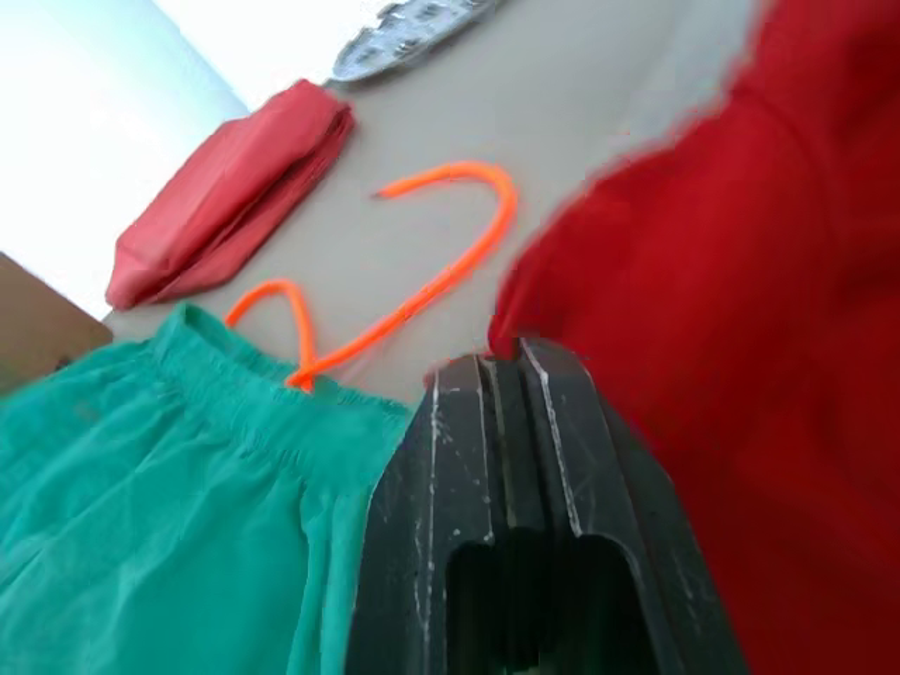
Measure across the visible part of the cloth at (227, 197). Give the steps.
True size ≈ 21.6 cm
Edges: (129, 306), (324, 92)
Apparent size = √((324 - 129)² + (306 - 92)²) = 290 px
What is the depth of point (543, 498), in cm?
6.1
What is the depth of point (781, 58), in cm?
16.7
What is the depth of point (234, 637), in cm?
13.1
